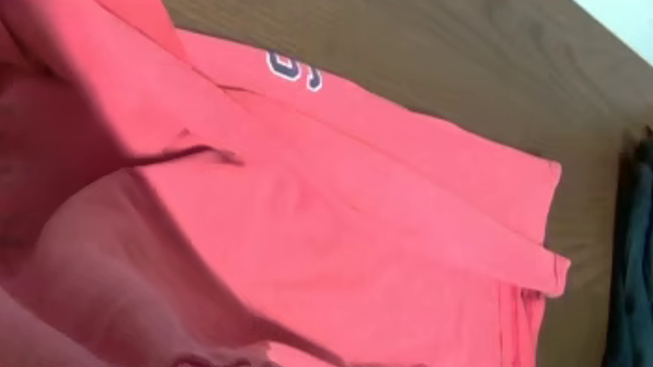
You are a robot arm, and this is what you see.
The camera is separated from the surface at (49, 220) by 29.2 cm.
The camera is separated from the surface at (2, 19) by 28.3 cm.
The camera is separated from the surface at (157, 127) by 34.1 cm.
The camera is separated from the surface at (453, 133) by 54.2 cm.
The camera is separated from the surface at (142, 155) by 33.6 cm.
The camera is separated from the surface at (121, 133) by 32.6 cm.
